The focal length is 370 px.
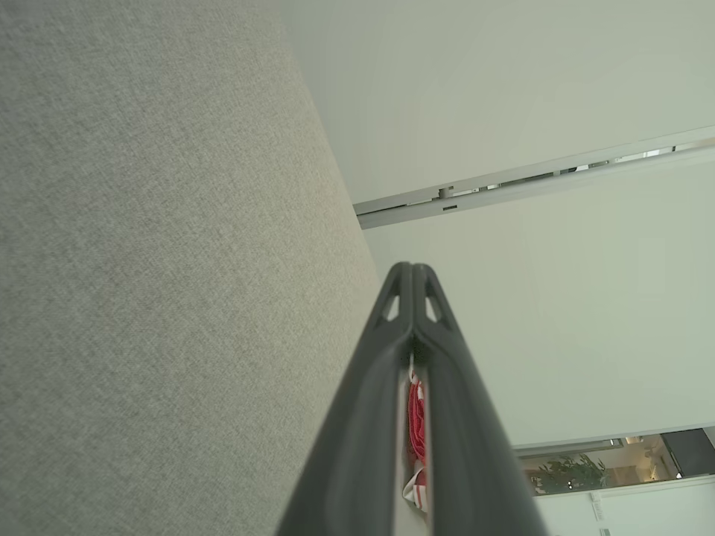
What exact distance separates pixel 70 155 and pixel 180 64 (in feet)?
0.313

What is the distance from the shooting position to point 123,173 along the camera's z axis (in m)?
0.177

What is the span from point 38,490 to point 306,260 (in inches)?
8.34

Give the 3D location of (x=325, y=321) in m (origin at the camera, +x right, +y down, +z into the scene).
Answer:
(-0.027, 0.048, 0.328)

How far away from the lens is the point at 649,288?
859mm

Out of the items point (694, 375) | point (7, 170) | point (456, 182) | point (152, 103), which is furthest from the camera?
point (694, 375)

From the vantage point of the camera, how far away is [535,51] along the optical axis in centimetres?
65.3

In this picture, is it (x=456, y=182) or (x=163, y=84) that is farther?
(x=456, y=182)

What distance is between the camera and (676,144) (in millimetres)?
668

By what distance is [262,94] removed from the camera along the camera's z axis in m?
0.304

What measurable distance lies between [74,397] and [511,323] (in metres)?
1.032

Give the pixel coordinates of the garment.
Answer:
(415,417)

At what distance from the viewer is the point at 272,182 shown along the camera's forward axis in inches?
11.43

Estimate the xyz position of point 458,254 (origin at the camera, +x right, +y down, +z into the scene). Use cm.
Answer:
(26.3, -3.4, 93.2)

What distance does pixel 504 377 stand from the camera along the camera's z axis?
1.138 m

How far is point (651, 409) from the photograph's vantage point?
1.079 m

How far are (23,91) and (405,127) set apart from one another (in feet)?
2.377

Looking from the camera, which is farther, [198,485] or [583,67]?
[583,67]
